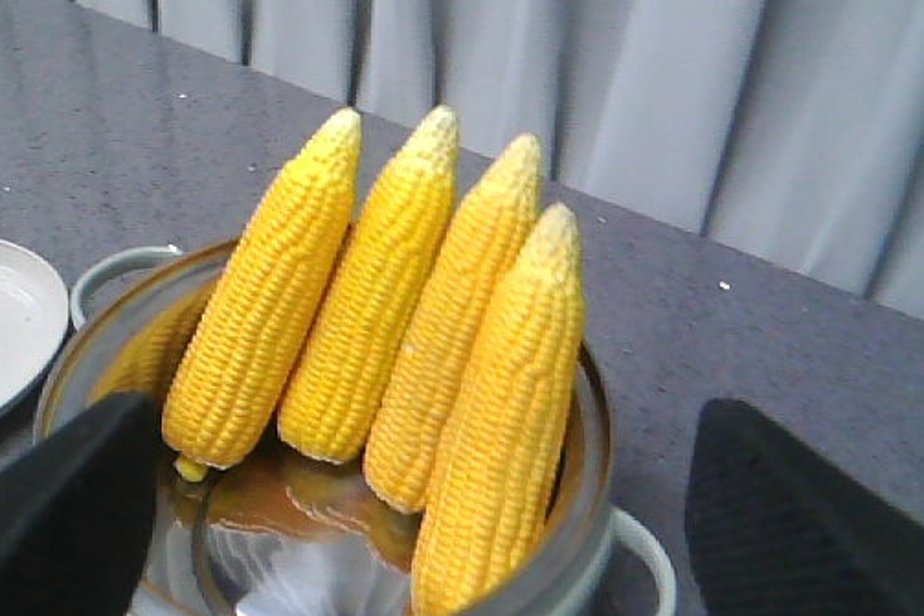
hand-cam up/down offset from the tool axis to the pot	down by 0.22 meters
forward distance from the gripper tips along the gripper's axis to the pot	0.21 meters
